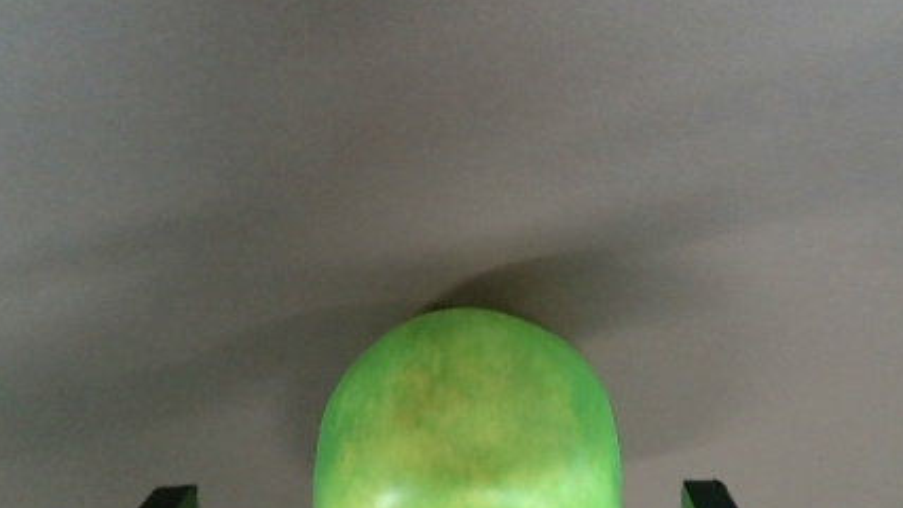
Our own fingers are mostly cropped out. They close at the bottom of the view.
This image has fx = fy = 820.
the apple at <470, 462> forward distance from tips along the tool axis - 2.2 cm
